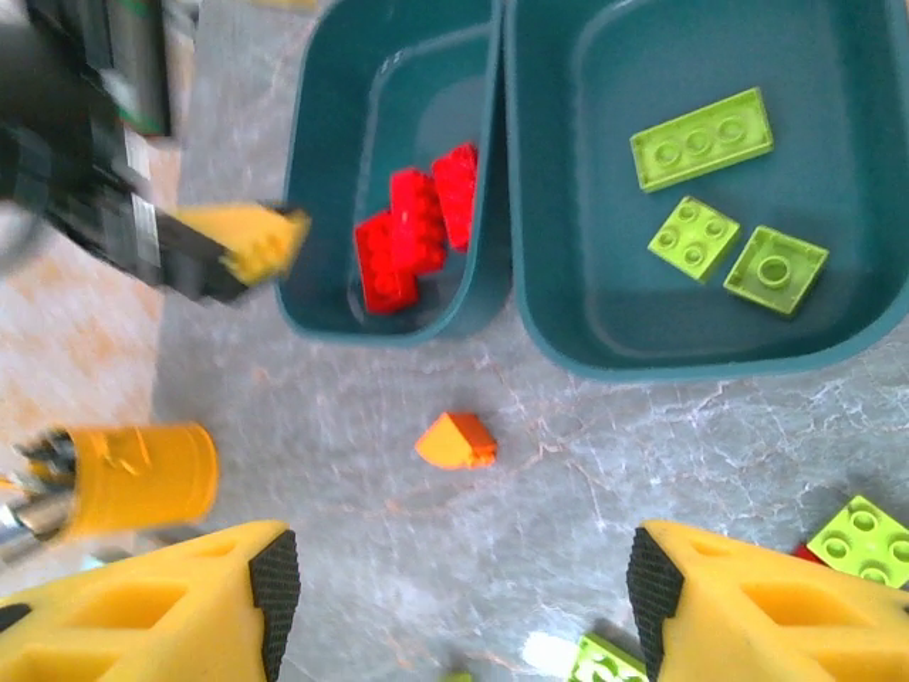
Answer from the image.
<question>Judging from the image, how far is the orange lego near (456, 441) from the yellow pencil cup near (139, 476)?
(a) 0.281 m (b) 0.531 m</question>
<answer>a</answer>
